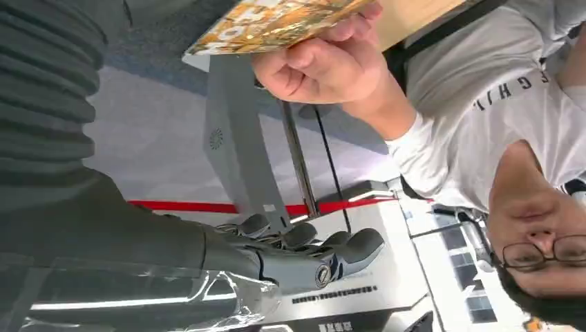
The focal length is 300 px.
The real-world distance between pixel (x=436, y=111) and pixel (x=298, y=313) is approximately two hundred forty-five inches.
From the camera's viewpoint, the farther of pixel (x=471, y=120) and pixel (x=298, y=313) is pixel (x=298, y=313).
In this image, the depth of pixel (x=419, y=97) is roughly twenty-nine inches.
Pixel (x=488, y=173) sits twenty-five inches from the camera.
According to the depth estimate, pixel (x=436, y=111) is twenty-seven inches from the camera.
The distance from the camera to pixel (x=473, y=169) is twenty-five inches.
